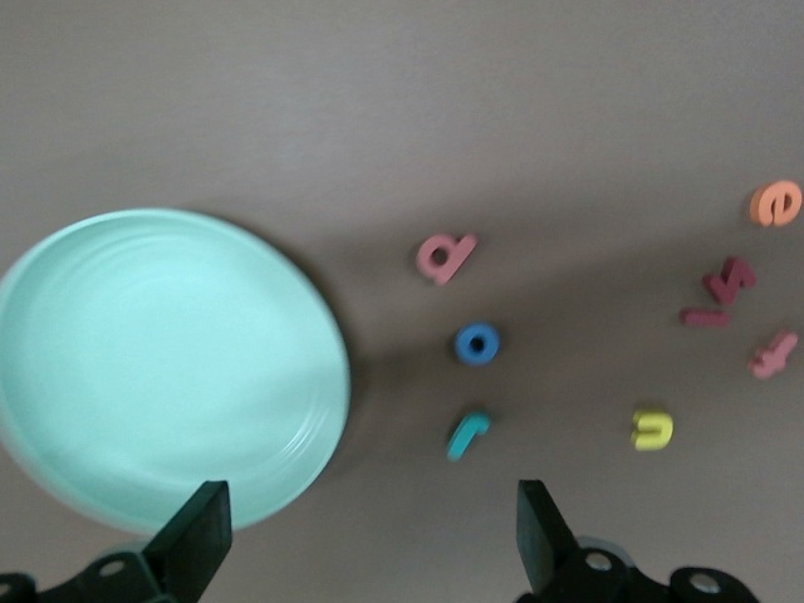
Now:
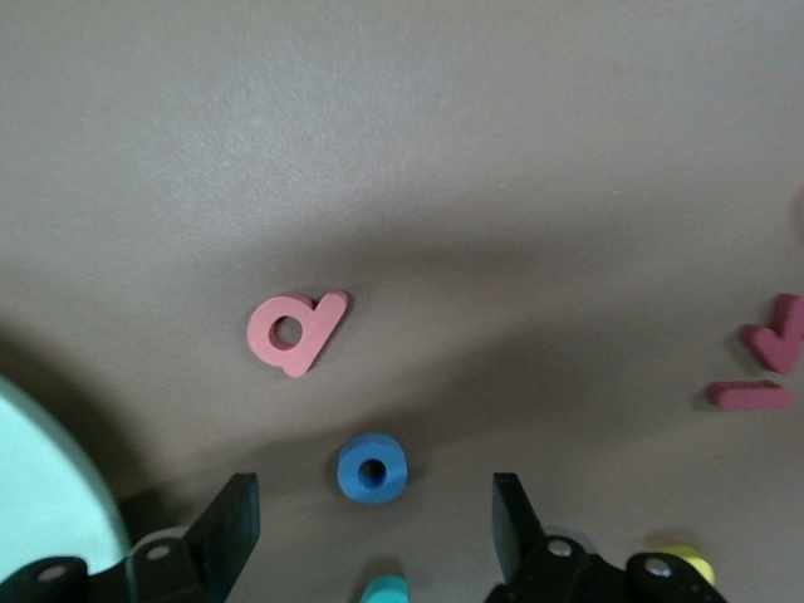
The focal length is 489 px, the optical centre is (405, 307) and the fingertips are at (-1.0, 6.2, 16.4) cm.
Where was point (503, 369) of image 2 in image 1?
[559, 289]
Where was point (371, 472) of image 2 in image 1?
[476, 345]
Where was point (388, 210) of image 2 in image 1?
[503, 190]
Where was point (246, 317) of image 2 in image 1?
[416, 247]
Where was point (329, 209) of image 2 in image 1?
[471, 186]
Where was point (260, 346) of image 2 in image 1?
[423, 264]
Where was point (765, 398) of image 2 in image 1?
[714, 320]
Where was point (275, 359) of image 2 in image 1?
[430, 273]
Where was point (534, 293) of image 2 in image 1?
[582, 244]
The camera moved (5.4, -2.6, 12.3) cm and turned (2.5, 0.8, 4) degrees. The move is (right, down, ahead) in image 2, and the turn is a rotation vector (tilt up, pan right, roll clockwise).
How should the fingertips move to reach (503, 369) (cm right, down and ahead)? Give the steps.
Match in image 1: (559, 289)
Lens distortion: small
Corrected for the turn = (559, 289) rotated by (-2.5, -0.8, -4) degrees = (550, 300)
Shift in y = 300 − 369 = -69 px
Pixels from centre = 300 − 307 = -7 px
Depth = (focal length × move down − pixels from centre × move ahead) ÷ shift = (489 × (-2.6) − (-7) × 12.3) ÷ (-69) = (-1271.4 − (-86.1)) ÷ (-69) = -1185.3 ÷ (-69) = 17.2 cm
Right of the camera = (x − centre x) × depth ÷ focal length = (503 − 405) × 17.2 ÷ 489 = 3.4 cm
Down from the camera = (y − centre y) × depth ÷ focal length = (369 − 307) × 17.2 ÷ 489 = 2.2 cm
From the fingertips = (right, down, depth) − fingertips = (3.4, 2.2, 17.2) − (-1.0, 6.2, 16.4) = (4.4, -4.0, 0.8) cm
Is that point where the fingertips would close? no
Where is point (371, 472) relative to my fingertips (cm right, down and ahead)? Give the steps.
Match in image 1: (476, 345)
Lens distortion: small
Corrected for the turn = (476, 345) rotated by (-2.5, -0.8, -4) degrees = (473, 362)
Shift in y = 362 − 472 = -110 px
Pixels from centre = 362 − 307 = 55 px
Depth = (focal length × move down − pixels from centre × move ahead) ÷ shift = (489 × (-2.6) − 55 × 12.3) ÷ (-110) = (-1271.4 − 676.5) ÷ (-110) = -1947.9 ÷ (-110) = 17.7 cm
Right of the camera = (x − centre x) × depth ÷ focal length = (371 − 405) × 17.7 ÷ 489 = -1.2 cm
Down from the camera = (y − centre y) × depth ÷ focal length = (472 − 307) × 17.7 ÷ 489 = 6.0 cm
From the fingertips = (right, down, depth) − fingertips = (-1.2, 6.0, 17.7) − (-1.0, 6.2, 16.4) = (-0.2, -0.2, 1.3) cm
Is that point where the fingertips would close? maybe
